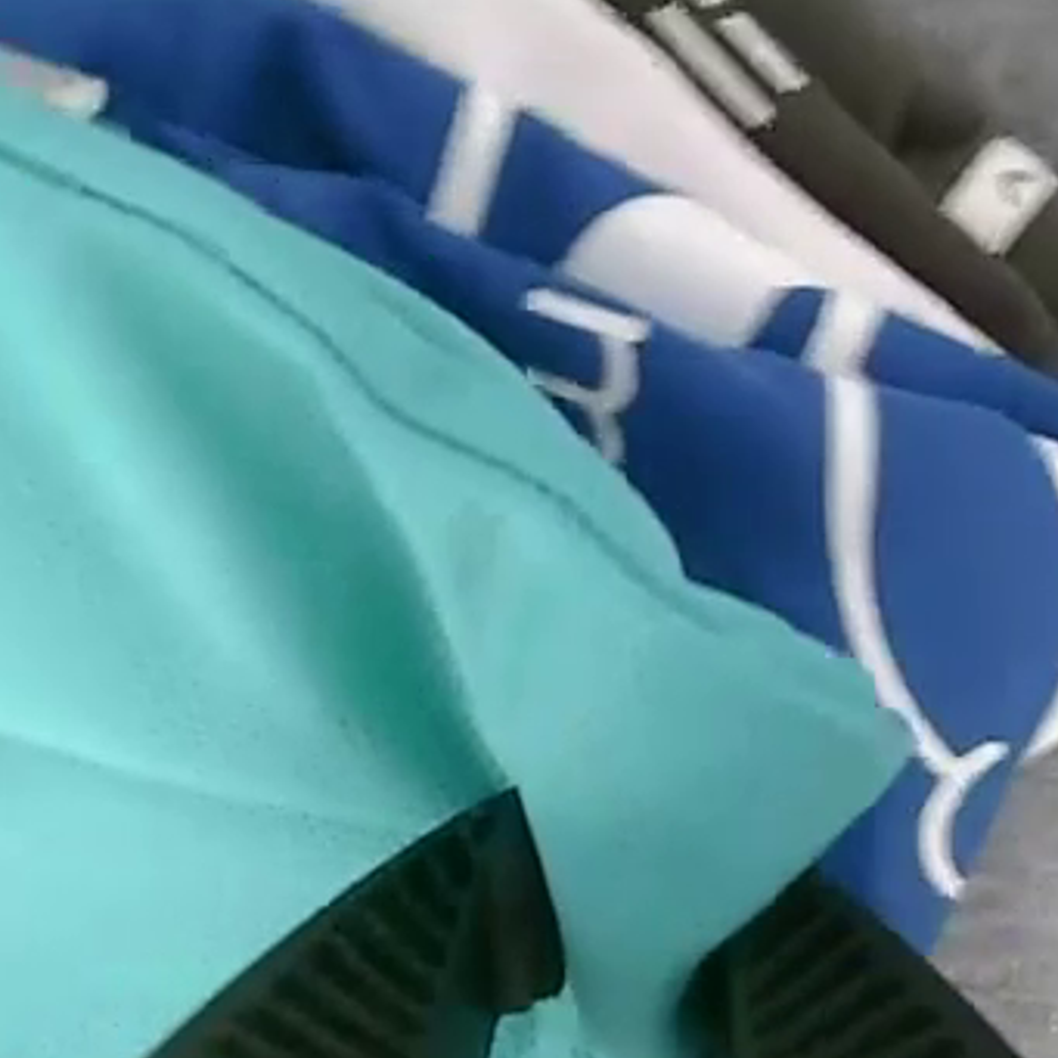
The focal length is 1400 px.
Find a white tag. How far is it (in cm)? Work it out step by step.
Pixel: (1003, 187)
Endpoints: (969, 167), (1031, 219)
Span in the image = sqrt((1031 - 969)^2 + (219 - 167)^2) = 81 px
Actual span: about 1.1 cm
Distance = focal length * actual span / span in the image = 1400 * 1.1 / 81 = 19.0 cm
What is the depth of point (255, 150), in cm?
16.2
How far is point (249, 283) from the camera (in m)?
0.126
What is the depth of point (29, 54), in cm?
15.0
